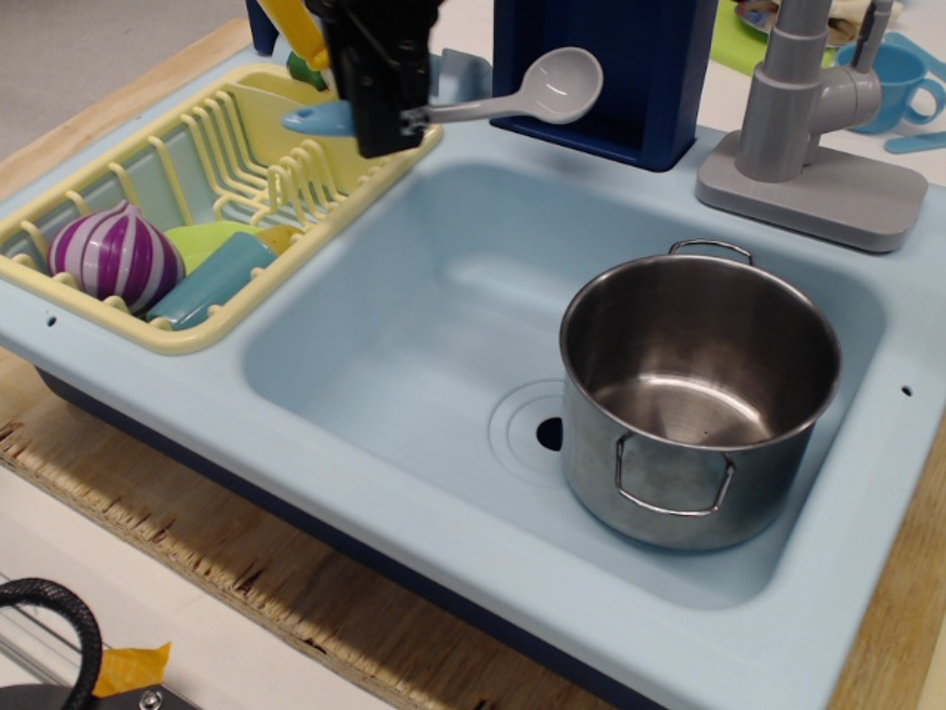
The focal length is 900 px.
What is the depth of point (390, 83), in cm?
30.9
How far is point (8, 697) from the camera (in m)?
0.264
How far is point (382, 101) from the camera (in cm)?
32.3
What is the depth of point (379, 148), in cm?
35.1
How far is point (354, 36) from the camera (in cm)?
34.0
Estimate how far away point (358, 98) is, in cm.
32.0
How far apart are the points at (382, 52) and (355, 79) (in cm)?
2.3
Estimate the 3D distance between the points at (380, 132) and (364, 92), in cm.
2.9
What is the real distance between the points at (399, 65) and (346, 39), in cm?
7.0
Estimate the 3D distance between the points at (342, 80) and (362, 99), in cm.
4.6
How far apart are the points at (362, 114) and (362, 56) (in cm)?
2.1
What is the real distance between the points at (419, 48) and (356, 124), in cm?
5.1
